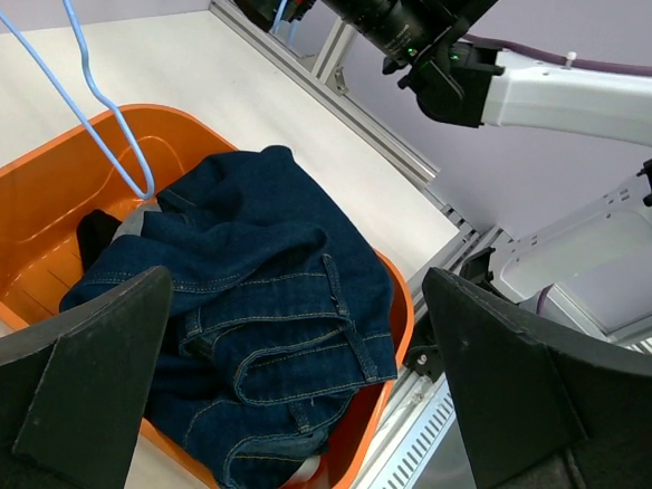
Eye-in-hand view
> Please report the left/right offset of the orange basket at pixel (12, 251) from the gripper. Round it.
Left 29 cm.
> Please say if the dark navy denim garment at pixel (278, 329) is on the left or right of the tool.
Left.
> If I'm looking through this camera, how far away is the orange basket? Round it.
About 42 cm.
